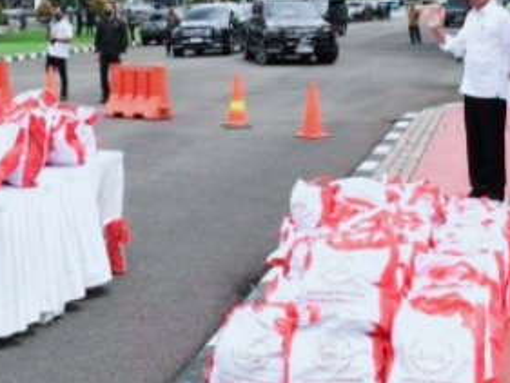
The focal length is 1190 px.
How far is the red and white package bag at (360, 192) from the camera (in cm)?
701.2
